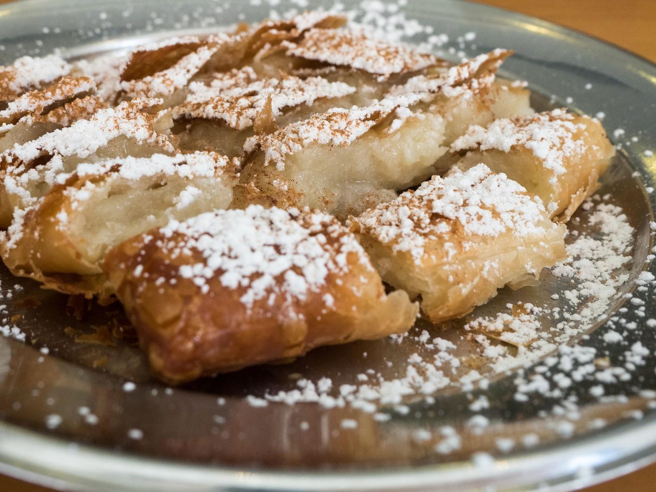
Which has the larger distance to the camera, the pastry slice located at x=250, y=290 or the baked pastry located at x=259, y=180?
the baked pastry

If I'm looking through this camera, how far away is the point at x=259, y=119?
30.4 cm

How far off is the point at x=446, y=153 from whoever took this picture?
31.7 cm

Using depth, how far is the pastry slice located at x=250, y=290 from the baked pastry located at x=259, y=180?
5.5 cm

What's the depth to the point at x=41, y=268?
26.6 cm

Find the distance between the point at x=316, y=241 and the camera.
25.6 cm

